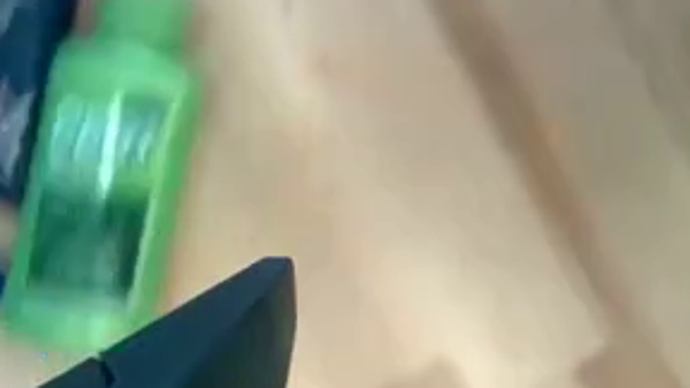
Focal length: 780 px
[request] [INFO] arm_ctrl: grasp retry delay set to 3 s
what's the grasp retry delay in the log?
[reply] 3 s
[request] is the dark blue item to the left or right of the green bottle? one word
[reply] Left
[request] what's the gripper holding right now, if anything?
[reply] Nothing that I can see
[request] Give me the depth of the green bottle at x=104, y=180. In cm, please. Answer in a sentence.
[reply] Measured from the camera, the green bottle at x=104, y=180 is 20.9 cm away.
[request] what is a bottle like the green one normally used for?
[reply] It's used for storing and dispensing a liquid.
